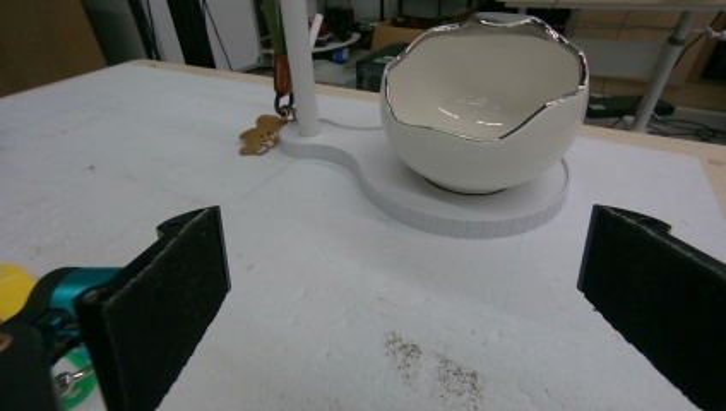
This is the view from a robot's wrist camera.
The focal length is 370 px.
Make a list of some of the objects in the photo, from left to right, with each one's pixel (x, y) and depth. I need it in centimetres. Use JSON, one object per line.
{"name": "brown keychain", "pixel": [264, 136], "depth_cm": 36.1}
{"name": "white stand", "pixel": [307, 105], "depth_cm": 33.6}
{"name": "white stand", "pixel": [382, 177], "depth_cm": 28.9}
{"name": "white ceramic bowl", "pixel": [487, 103], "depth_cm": 29.8}

